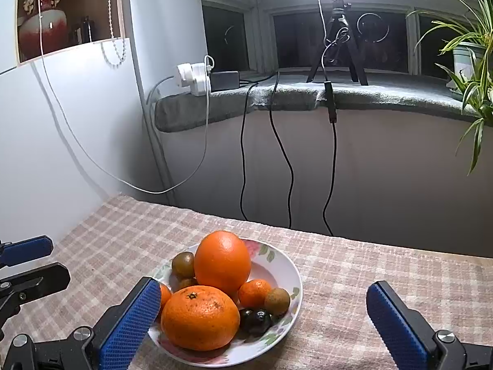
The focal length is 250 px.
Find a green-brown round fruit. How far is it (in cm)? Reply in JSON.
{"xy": [277, 301], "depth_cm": 23.4}
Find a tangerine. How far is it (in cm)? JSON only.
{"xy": [222, 261], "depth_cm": 25.9}
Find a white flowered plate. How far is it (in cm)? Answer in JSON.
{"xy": [270, 264], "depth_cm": 30.1}
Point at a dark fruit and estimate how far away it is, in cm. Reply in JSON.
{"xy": [256, 322], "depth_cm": 22.1}
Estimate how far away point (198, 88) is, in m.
0.469
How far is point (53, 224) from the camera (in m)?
0.415
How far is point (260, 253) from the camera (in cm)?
31.6
